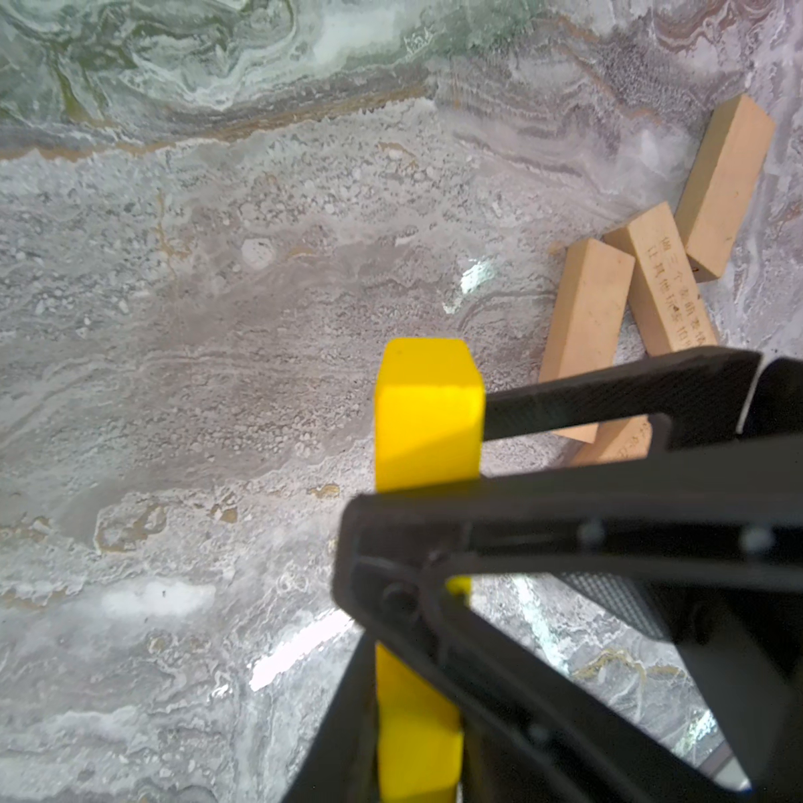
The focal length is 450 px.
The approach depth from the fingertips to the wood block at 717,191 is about 154 millimeters.
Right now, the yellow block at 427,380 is 64 millimeters from the gripper tips.
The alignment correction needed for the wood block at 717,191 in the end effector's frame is 132 millimeters to the right and 73 millimeters up.
